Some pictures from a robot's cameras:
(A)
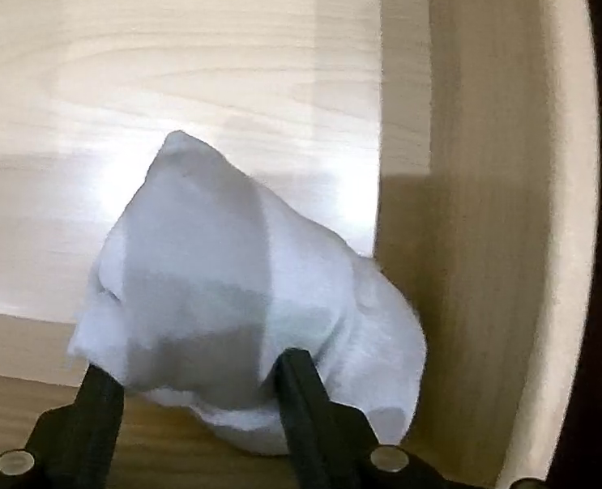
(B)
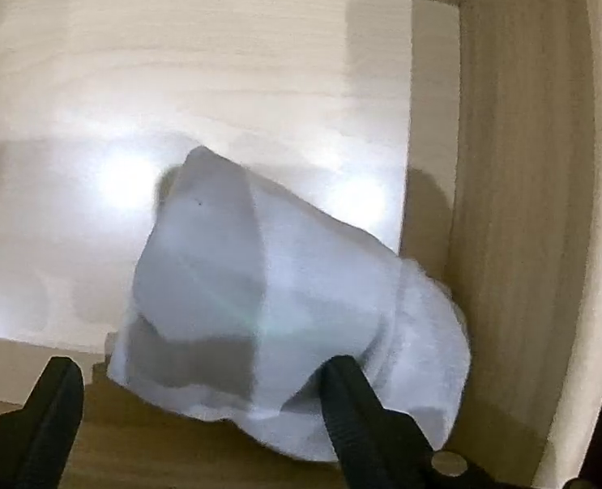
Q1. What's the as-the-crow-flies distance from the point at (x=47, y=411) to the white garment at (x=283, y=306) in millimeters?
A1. About 54 mm apart.

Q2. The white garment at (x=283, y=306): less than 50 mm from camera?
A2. nope

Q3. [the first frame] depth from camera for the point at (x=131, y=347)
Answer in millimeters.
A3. The camera is 94 mm from the point at (x=131, y=347).

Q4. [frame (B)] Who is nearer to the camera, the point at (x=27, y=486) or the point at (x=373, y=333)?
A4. Should be the point at (x=27, y=486).

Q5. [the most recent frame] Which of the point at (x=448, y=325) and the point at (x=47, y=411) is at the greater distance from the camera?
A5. The point at (x=448, y=325) is the more distant one.

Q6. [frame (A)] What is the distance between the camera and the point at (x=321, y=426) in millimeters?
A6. Looks like 88 mm.

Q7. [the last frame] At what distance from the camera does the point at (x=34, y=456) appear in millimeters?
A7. Around 74 mm.

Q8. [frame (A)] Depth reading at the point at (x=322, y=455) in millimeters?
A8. About 81 mm.

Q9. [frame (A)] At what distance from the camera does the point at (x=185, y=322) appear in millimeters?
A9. 99 mm.

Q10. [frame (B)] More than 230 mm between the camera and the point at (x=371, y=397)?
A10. nope

